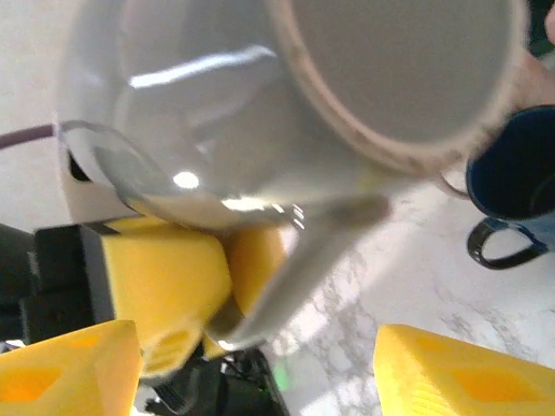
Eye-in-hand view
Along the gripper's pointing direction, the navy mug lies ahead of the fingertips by 24.8 cm.
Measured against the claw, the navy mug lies right.
